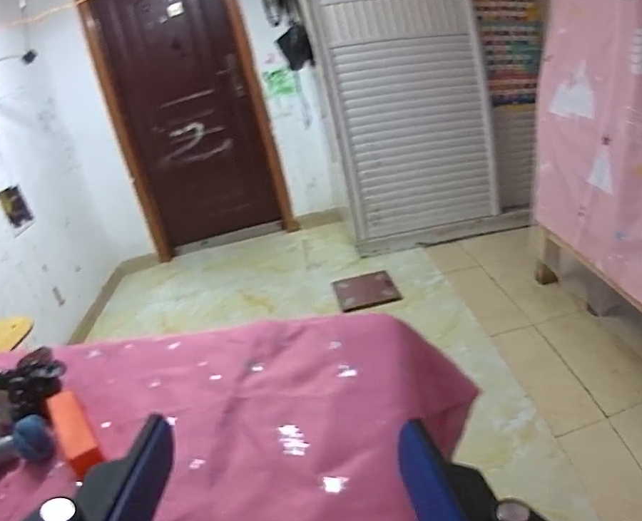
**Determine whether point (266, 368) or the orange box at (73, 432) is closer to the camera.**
the orange box at (73, 432)

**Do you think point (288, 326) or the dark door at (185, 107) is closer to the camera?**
point (288, 326)

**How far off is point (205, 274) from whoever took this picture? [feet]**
7.9 ft

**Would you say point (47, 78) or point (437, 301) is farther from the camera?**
point (47, 78)

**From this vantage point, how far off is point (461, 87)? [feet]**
6.2 ft

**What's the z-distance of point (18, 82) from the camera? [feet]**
5.8 ft

